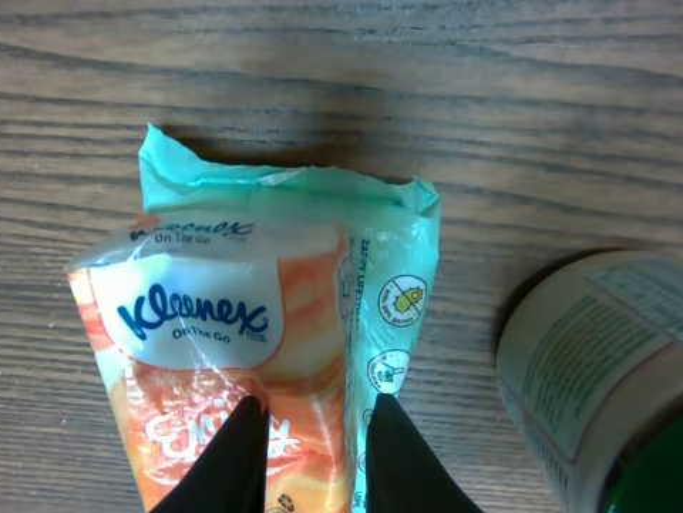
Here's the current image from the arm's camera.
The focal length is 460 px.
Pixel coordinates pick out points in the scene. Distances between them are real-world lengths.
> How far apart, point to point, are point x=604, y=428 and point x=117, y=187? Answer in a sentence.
My estimate is 13.2 centimeters.
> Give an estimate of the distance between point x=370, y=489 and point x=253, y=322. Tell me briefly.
About 3.4 centimeters apart.
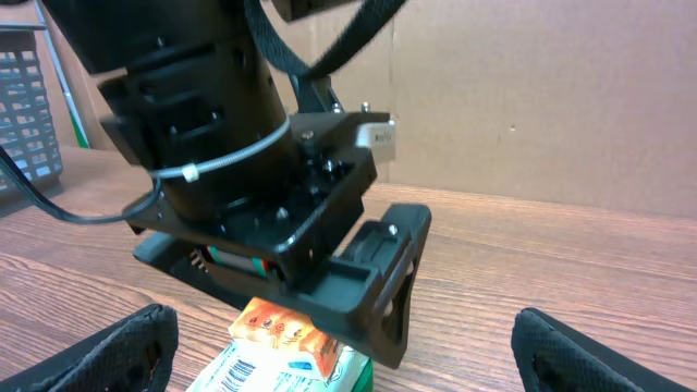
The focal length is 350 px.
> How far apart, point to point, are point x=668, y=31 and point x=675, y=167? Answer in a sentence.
My estimate is 18.2 centimeters.
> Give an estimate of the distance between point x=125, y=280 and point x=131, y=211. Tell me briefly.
About 31.8 centimeters apart.
